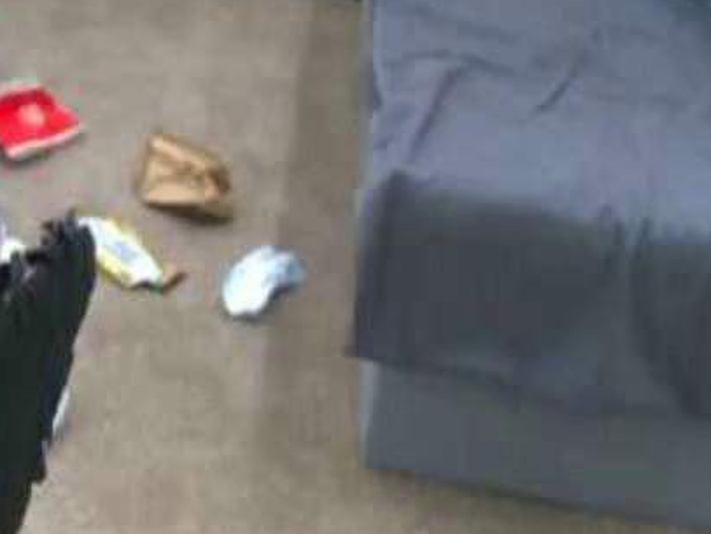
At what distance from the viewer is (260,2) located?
82.29 inches

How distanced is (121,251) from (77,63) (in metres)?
0.574

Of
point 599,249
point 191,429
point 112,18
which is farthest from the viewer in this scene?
point 112,18

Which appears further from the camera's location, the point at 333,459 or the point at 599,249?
the point at 333,459

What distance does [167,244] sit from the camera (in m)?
1.236

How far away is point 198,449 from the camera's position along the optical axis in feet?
3.123

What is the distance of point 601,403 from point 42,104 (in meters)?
0.961

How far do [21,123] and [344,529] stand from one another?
2.491ft

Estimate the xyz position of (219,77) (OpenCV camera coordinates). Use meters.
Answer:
(-0.269, -0.285, 1.718)

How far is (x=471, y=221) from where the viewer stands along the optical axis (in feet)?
2.601

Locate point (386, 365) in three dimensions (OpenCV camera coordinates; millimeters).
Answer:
(32, 73, 847)

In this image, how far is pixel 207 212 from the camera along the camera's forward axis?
129.4 centimetres

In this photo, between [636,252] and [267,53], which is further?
[267,53]

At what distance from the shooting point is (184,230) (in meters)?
1.275

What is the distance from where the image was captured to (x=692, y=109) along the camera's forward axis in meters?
1.051

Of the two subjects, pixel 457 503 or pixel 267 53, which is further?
pixel 267 53

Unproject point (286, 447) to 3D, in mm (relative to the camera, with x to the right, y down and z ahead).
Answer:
(-77, 155, 979)

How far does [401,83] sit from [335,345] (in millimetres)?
333

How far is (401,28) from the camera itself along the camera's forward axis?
41.48 inches

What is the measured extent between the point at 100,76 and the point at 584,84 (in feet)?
3.124

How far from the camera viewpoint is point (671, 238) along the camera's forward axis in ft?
2.634

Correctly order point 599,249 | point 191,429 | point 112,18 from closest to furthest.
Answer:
point 599,249
point 191,429
point 112,18

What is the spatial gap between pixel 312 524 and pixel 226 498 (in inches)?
3.68
